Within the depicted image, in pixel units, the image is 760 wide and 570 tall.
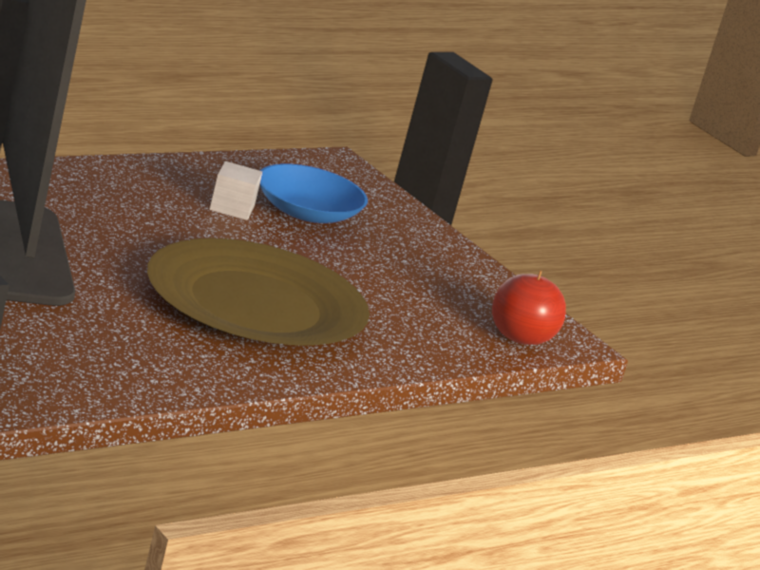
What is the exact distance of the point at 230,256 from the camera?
2.421m

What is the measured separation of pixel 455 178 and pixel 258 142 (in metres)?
0.614

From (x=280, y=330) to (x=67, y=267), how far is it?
0.226m

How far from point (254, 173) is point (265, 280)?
7.80 inches

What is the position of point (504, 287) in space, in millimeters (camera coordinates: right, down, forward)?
(133, 3, 2408)

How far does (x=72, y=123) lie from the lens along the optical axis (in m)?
4.550

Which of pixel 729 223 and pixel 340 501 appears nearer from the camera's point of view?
pixel 340 501

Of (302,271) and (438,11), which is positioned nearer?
(302,271)

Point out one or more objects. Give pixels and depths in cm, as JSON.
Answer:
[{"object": "plate", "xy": [257, 292], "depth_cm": 237.4}, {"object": "cube", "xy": [236, 190], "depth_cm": 253.5}]

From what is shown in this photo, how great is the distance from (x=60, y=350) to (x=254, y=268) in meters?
0.321

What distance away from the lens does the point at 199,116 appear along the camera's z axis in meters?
4.756

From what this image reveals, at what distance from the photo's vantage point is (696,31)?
6264 mm

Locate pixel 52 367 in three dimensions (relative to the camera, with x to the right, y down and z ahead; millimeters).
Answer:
(-307, 77, 2124)

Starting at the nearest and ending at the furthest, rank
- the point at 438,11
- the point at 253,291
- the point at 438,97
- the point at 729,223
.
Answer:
the point at 253,291 → the point at 438,97 → the point at 729,223 → the point at 438,11

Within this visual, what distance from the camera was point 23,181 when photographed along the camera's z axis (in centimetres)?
208.8

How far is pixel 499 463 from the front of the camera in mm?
3686

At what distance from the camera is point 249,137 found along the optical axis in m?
4.717

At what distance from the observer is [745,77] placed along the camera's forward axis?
17.623 ft
